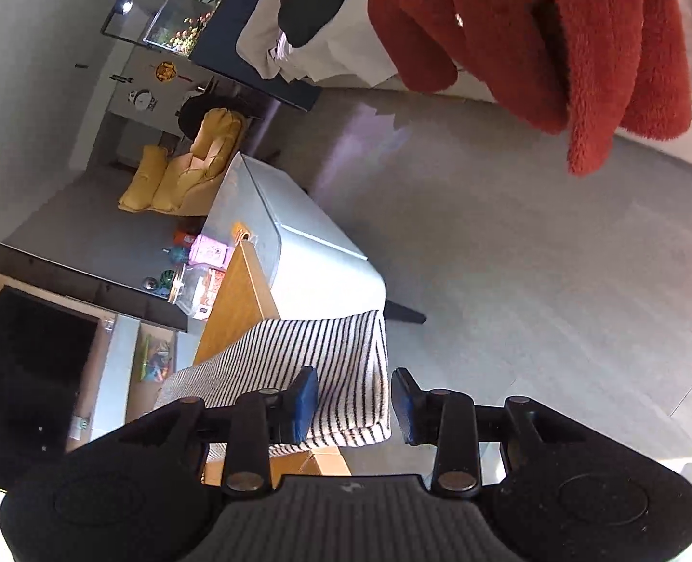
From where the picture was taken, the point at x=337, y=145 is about 5 feet away.
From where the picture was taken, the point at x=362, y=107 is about 5 feet away.
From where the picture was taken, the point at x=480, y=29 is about 1 foot away.
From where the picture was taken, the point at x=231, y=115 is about 7 feet away.
